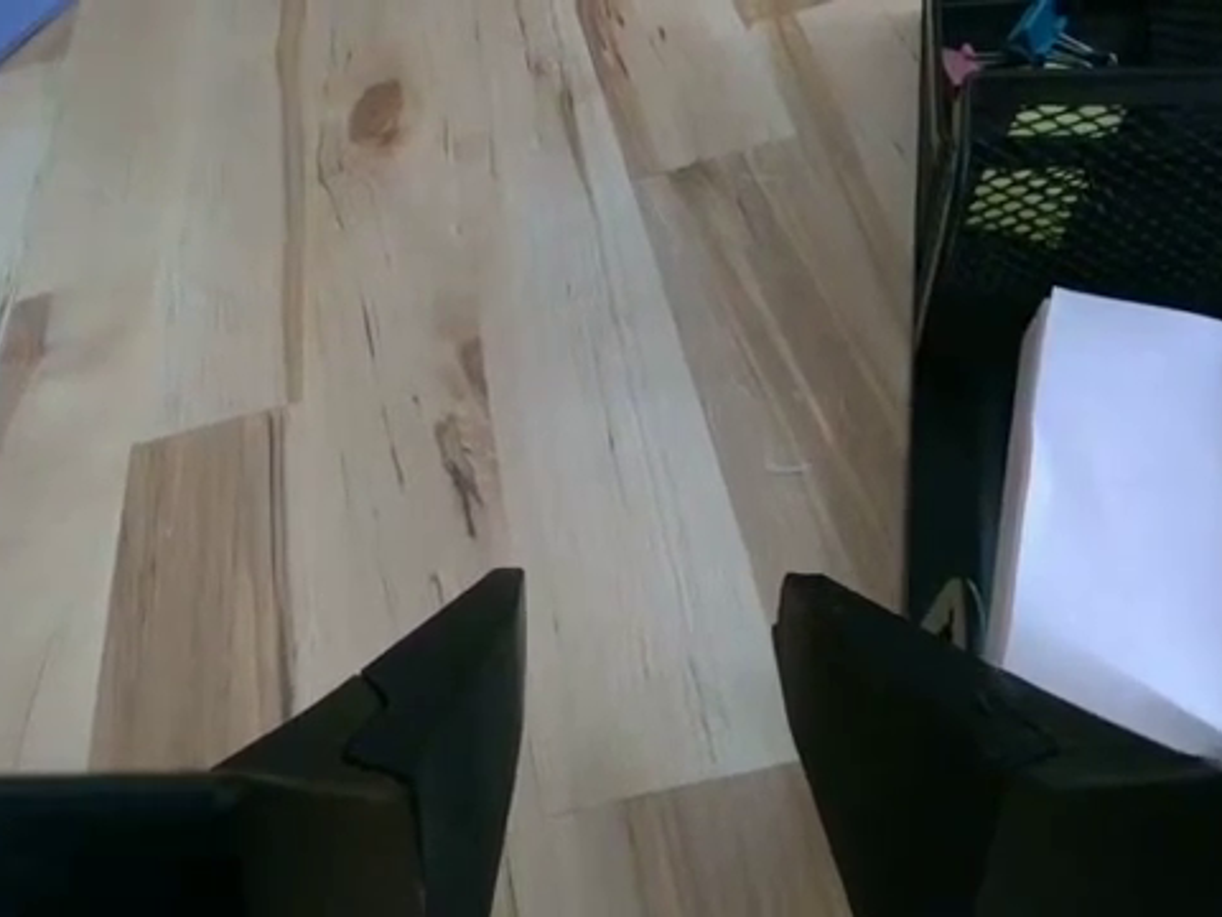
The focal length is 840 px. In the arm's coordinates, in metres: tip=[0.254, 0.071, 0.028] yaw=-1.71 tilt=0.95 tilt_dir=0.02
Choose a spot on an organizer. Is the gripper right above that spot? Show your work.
Organizer: at (1159, 179)
Where the gripper would land: (695, 697)
Offset right in the picture ≈ 0.083 m
Offset up in the picture ≈ 0.065 m
Picture right, in the arm's axes = (cos(yaw), sin(yaw)) = (cos(-1.71), sin(-1.71)) = (-0.139, -0.990)
Picture up, in the arm's axes = (-sin(yaw), cos(yaw)) = (0.990, -0.139)
Move = offset right * picture right + offset up * picture up = 0.083 * (-0.139, -0.990) + 0.065 * (0.990, -0.139) = (0.053, -0.091) m
Goal = tip + move = (0.254, 0.071) + (0.053, -0.091) = (0.307, -0.020) m
Length of the move = sqrt(0.053^2 + (-0.091)^2) = 0.105 m
Lined up (within 0.02 m)? 0.105 >= 0.02, so no
